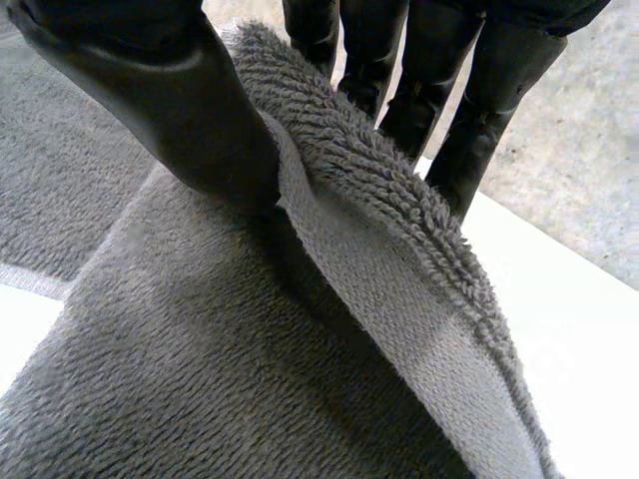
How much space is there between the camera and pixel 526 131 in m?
0.562

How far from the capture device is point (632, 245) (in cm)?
53.0

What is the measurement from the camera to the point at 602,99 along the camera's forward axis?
508mm

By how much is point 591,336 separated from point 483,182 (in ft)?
1.012

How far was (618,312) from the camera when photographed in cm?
43.4

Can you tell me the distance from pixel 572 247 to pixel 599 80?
228mm

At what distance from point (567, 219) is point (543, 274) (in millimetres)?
181

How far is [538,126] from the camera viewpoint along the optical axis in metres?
0.553

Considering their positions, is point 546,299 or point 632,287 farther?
point 632,287

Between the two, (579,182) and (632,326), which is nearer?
(632,326)

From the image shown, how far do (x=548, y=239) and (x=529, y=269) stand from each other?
164 millimetres

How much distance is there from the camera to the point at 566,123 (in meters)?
0.535

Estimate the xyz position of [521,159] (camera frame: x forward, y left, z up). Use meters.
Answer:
(0.574, -0.302, 0.113)

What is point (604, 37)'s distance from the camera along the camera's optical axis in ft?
1.616

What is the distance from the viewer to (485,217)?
0.525 m

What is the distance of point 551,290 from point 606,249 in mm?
219

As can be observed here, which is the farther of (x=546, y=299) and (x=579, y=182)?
(x=579, y=182)

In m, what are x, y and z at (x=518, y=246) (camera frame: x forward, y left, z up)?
(0.479, -0.248, -0.013)

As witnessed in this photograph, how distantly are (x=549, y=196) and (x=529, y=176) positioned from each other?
0.040 m

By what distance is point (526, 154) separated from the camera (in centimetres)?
56.9

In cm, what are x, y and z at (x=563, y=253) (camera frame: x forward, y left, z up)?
(52.5, -33.3, -2.4)
